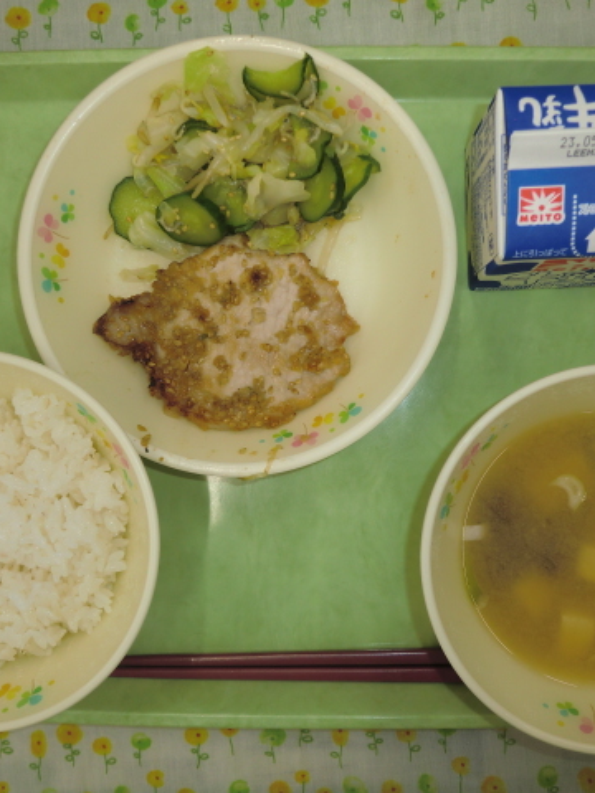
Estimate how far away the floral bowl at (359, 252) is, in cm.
31.1
